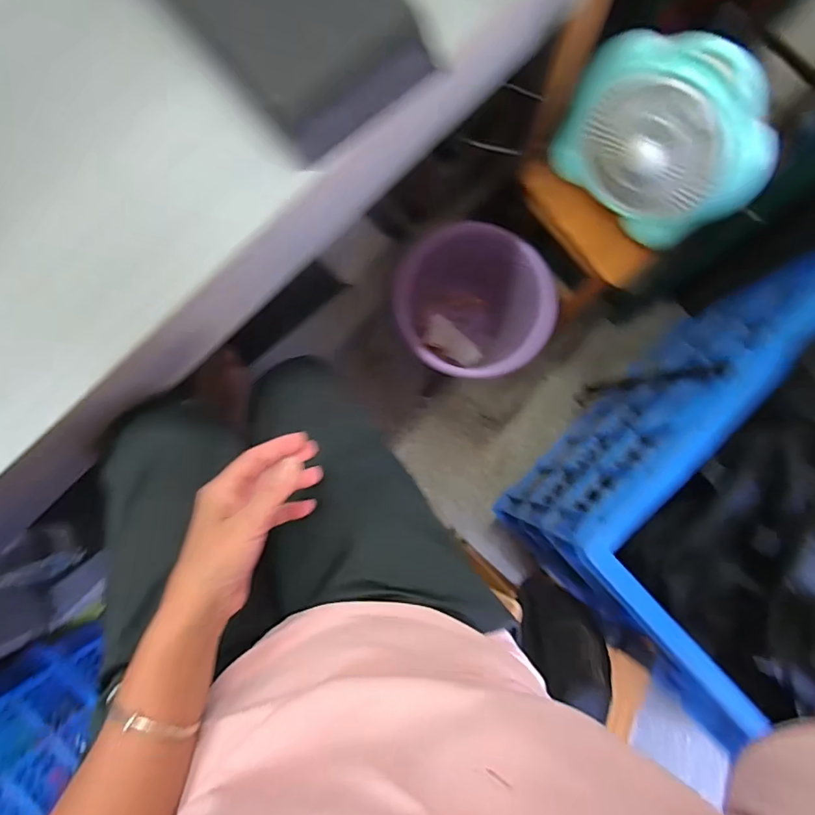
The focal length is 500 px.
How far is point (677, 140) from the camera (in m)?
0.617
